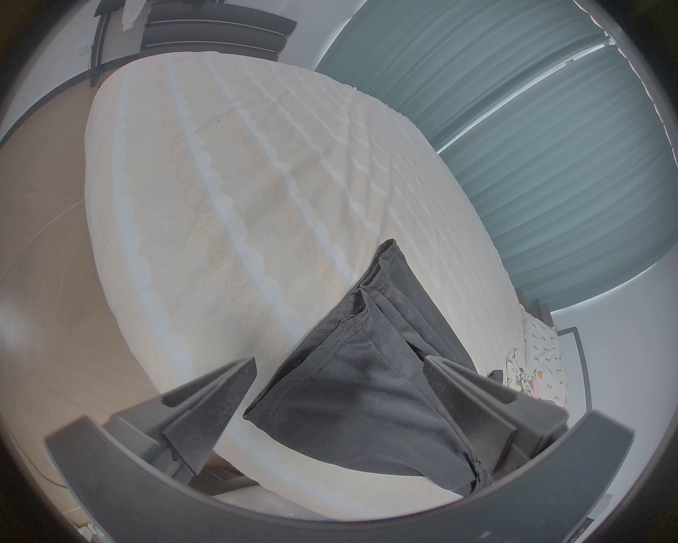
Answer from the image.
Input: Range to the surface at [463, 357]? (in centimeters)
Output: 24.0 cm.
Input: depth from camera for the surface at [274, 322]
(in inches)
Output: 5.0 in.
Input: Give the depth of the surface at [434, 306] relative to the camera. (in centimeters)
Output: 24.0 cm.
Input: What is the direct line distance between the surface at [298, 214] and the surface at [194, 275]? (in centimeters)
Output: 11.0 cm.
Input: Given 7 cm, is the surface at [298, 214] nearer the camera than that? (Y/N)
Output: N.
